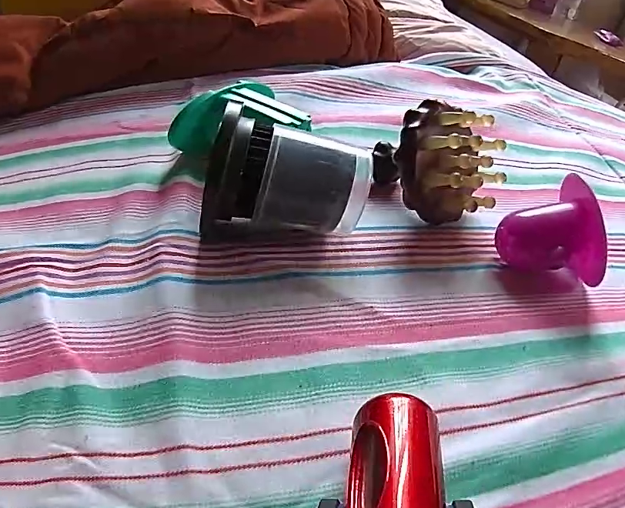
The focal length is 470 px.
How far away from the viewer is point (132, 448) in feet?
0.412

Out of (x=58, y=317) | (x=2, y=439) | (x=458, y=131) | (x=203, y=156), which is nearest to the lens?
(x=2, y=439)

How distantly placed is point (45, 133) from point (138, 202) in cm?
12.9

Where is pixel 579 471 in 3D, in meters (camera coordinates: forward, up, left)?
(0.129, -0.070, -0.090)

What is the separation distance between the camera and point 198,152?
9.88 inches

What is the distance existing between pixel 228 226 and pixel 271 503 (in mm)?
128

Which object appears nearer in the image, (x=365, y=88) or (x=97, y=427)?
(x=97, y=427)

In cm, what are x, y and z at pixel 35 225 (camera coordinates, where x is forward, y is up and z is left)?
(20.5, 2.3, 13.6)

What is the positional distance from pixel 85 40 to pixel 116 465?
1.037 feet

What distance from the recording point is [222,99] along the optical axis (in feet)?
0.807

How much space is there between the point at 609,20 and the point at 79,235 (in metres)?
1.697

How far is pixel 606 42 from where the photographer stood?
3.005 ft

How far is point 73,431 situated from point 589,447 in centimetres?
17.6

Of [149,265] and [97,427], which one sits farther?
[149,265]

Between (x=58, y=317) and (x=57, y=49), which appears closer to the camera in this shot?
(x=58, y=317)

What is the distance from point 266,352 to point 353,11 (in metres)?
0.364

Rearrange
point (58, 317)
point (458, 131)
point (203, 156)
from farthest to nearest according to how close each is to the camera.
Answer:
point (203, 156), point (458, 131), point (58, 317)

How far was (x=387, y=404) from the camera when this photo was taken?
11.9 cm

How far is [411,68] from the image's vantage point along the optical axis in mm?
399

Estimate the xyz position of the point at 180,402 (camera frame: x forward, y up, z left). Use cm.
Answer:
(14.0, -4.4, 4.3)

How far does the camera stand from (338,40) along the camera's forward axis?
1.304 feet

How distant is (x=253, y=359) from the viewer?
15.6cm

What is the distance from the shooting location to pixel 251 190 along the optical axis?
0.184 meters
